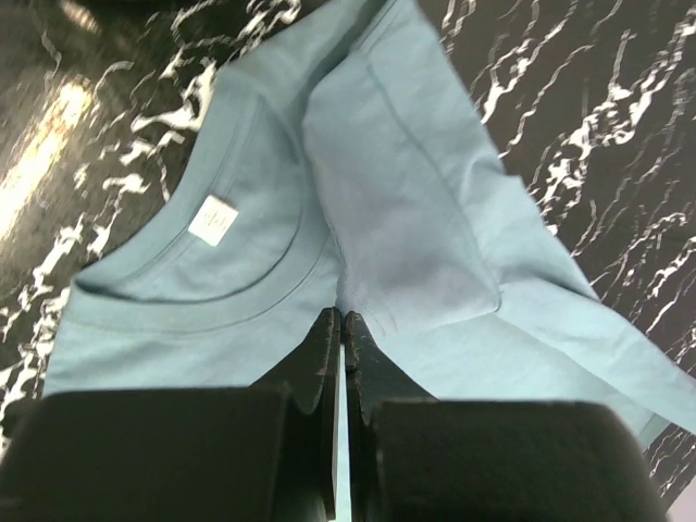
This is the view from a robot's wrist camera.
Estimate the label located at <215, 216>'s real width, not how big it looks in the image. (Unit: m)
0.021 m.
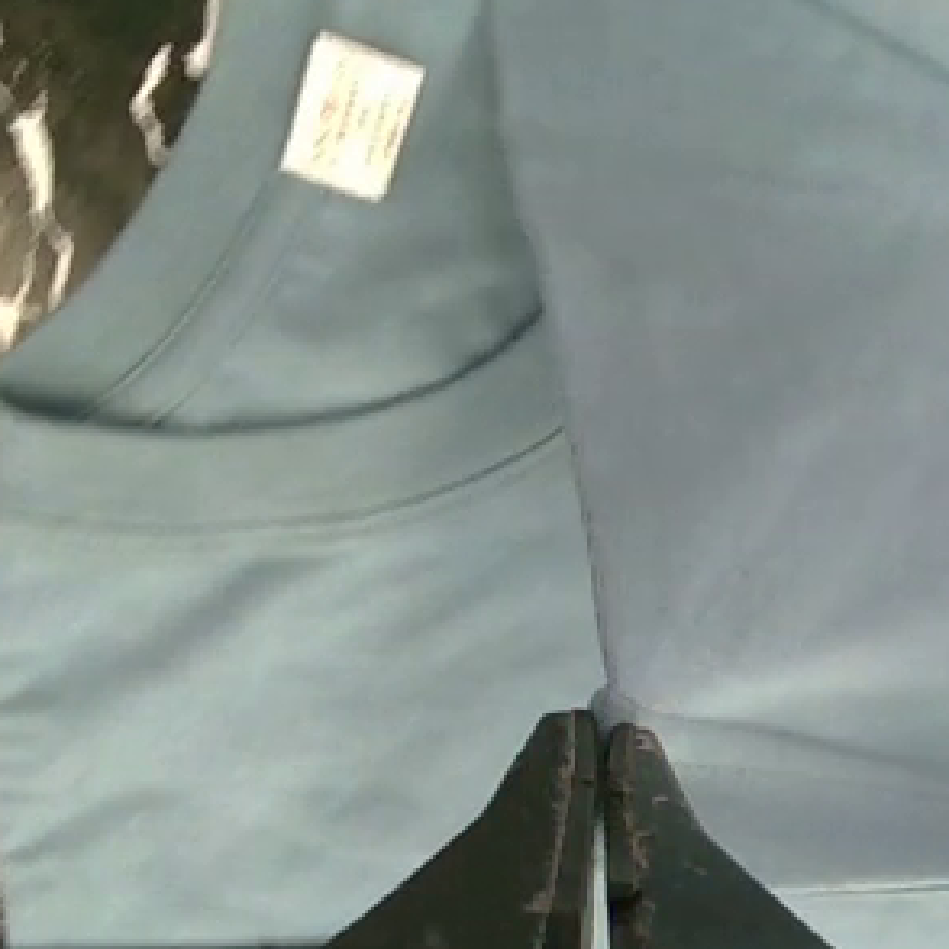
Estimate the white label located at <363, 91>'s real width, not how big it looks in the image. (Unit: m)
0.021 m.
